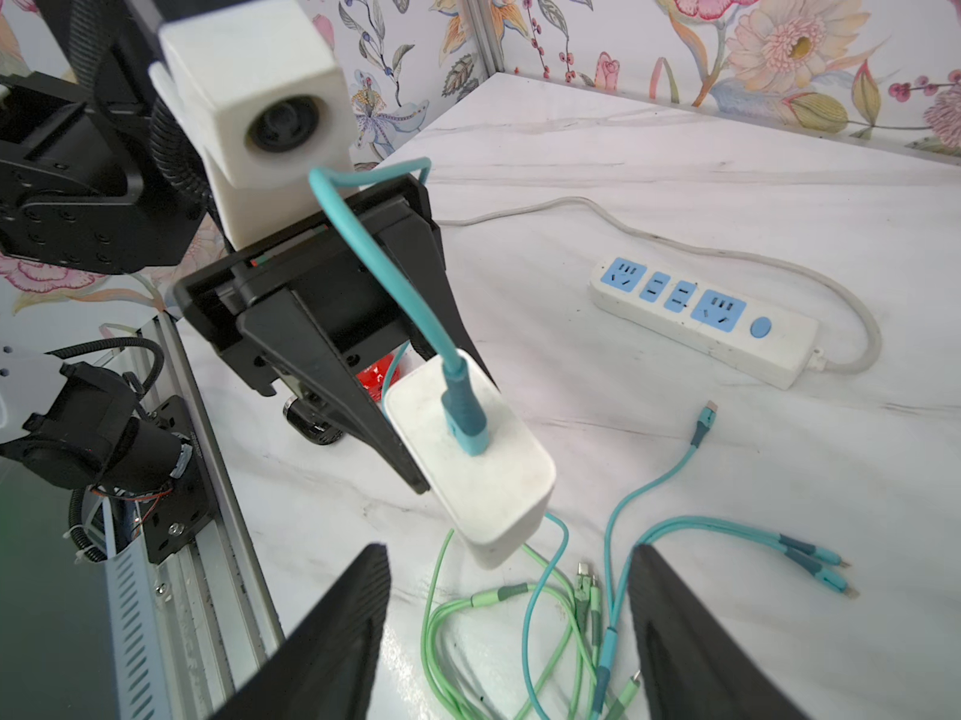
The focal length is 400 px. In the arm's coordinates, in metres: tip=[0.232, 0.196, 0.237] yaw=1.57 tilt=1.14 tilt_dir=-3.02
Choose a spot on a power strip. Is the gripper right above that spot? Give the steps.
Power strip: pixel (703, 319)
Where the gripper would land: (598, 643)
Gap right in the picture ~ 0.118 m
Gap up in the picture ~ 0.210 m
Picture right, in the arm's axes = (cos(yaw), sin(yaw)) = (cos(1.57), sin(1.57)) = (0.001, 1.000)
Picture up, in the arm's axes = (-sin(yaw), cos(yaw)) = (-1.000, 0.001)
Move = gap right * picture right + gap up * picture up = 0.118 * (0.001, 1.000) + 0.210 * (-1.000, 0.001) = (-0.210, 0.118) m
Target = tip + move = (0.232, 0.196) + (-0.210, 0.118) = (0.022, 0.314) m
Length of the move = sqrt((-0.210)**2 + 0.118**2) = 0.241 m
Lined up (within 0.02 m)? 0.241 >= 0.02, so no
